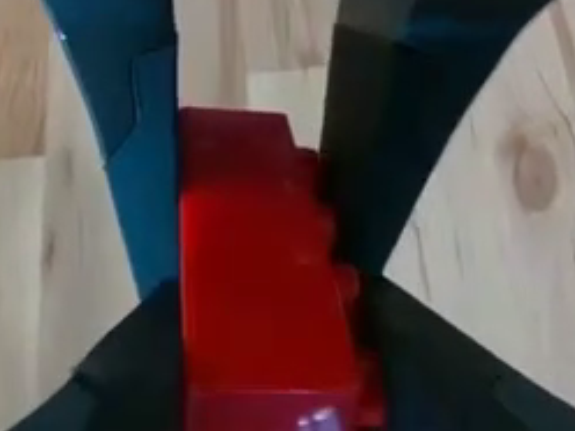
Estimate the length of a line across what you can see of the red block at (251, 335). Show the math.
True size ≈ 2.0 cm
Edges: (184, 336), (351, 334)
Size in the image = √((351 − 184)² + (336 − 334)²) = 167 px
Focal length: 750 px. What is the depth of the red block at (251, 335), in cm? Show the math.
Distance from the camera = focal length × true size ÷ size in the image = 750 × 2.0 ÷ 167 = 9.0 cm
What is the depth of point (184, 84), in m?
0.32
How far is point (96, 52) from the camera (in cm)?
10.0
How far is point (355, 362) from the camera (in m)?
0.09
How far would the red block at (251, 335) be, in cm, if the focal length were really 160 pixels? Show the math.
Distance from the camera = focal length × true size ÷ size in the image = 160 × 2.0 ÷ 167 = 1.9 cm
